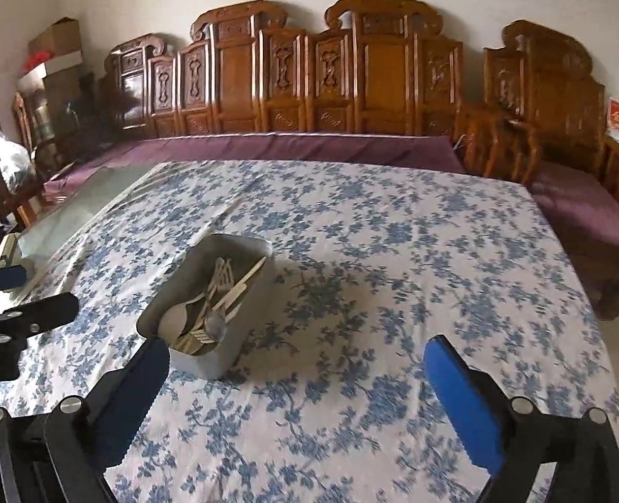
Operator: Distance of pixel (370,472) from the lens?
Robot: About 246 mm.
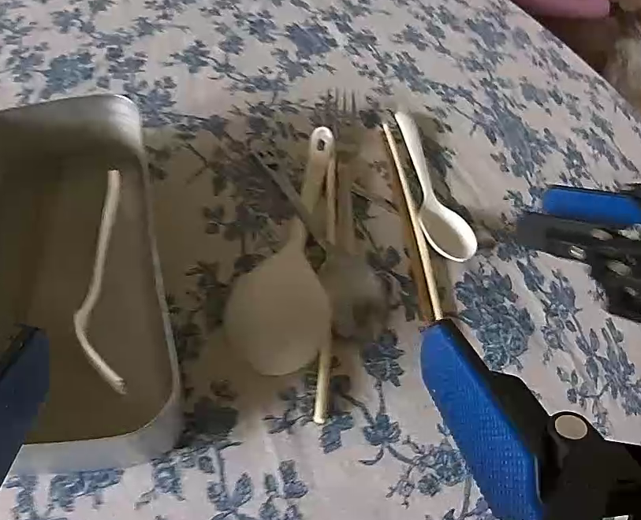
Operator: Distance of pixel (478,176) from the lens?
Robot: About 353 mm.
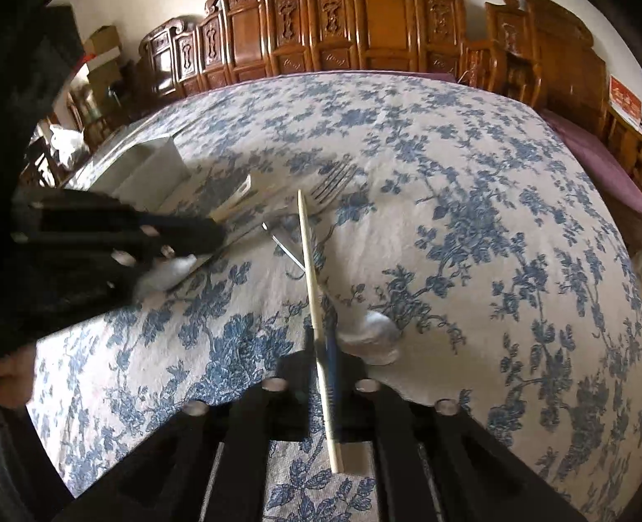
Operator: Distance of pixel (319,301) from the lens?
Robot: About 147 mm.
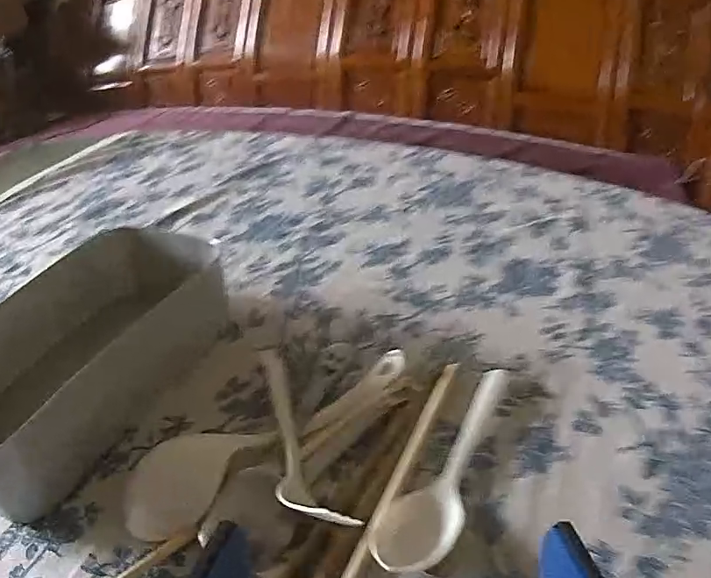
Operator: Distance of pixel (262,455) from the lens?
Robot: About 260 mm.
